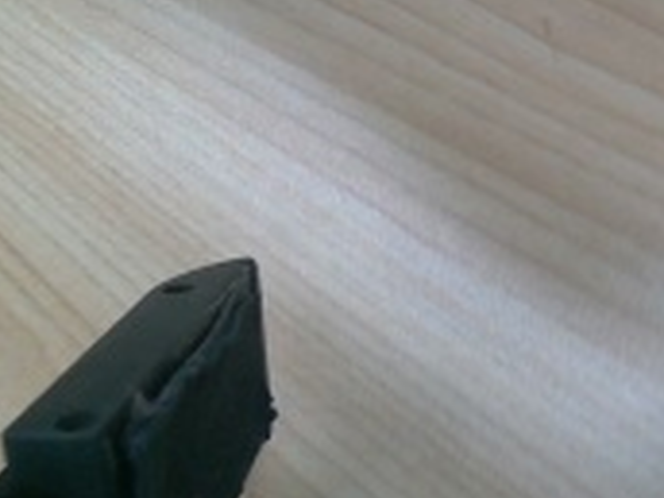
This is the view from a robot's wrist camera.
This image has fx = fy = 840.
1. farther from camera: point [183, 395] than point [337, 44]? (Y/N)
N.
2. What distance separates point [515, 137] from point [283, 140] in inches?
1.5
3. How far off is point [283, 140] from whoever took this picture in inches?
5.6
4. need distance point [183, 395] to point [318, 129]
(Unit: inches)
3.0
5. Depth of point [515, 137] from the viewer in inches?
5.4
